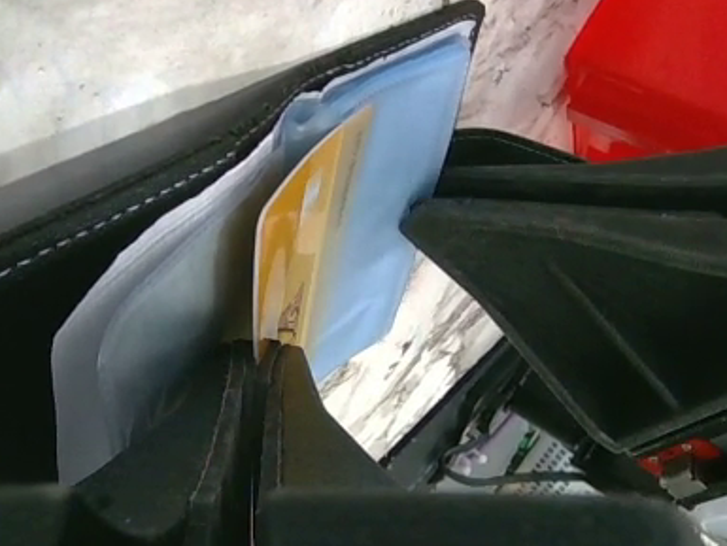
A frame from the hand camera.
Q: What distance separates point column 701, row 354 from the camera?
A: approx. 7.0 inches
Q: What distance separates point column 376, row 106 from the camera?
A: approx. 6.3 inches
Q: What distance separates point column 346, row 127 from the camera?
A: approx. 5.9 inches
Q: What distance separates point column 646, row 10 from the camera?
A: approx. 10.8 inches
Q: What distance separates point column 4, row 412 from the camera?
A: approx. 3.9 inches
Q: What distance separates point column 218, row 363 from the camera?
A: approx. 5.0 inches
Q: Distance of point column 701, row 354 relative to point column 218, row 363?
A: approx. 4.5 inches
